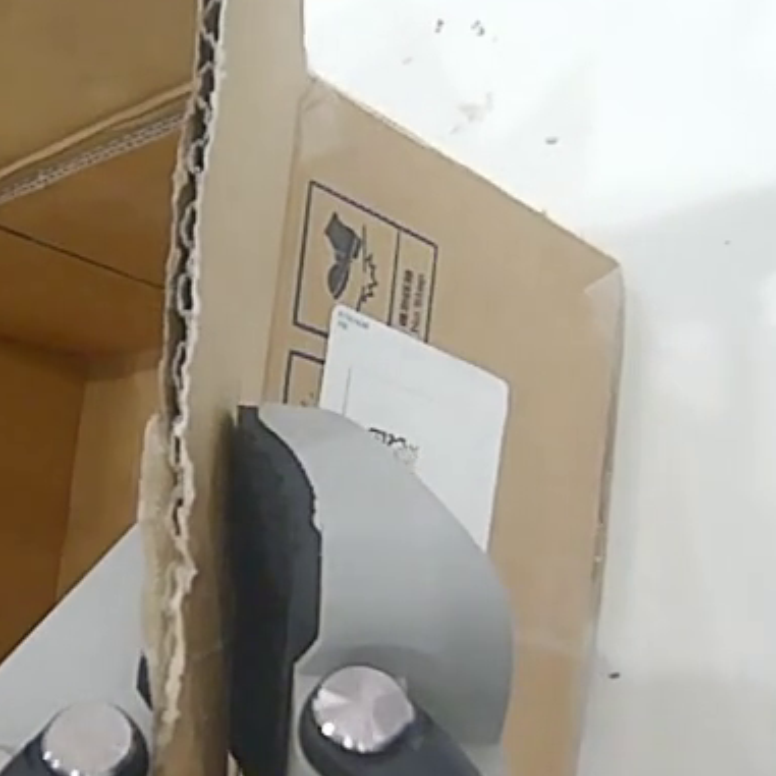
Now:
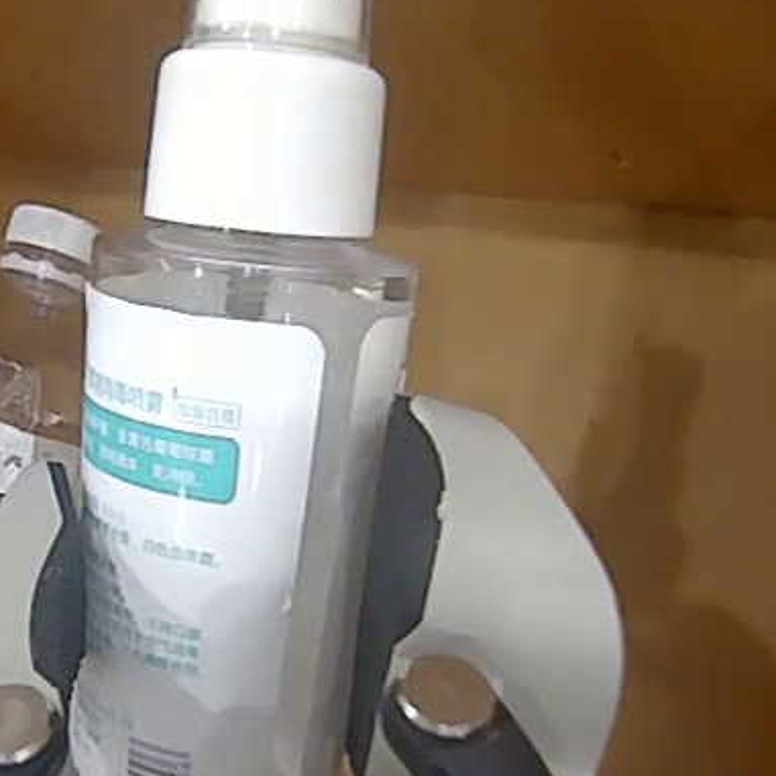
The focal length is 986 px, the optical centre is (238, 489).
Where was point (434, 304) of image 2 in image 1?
hidden
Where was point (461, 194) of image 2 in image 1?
hidden
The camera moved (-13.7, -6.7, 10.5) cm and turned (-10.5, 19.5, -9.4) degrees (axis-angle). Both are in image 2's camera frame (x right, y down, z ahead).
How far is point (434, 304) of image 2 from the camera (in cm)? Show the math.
Match in image 1: hidden, so can't triangulate
Depth by eye: about 27.9 cm
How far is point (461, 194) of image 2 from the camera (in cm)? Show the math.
Match in image 1: hidden, so can't triangulate
Depth by eye: about 27.6 cm
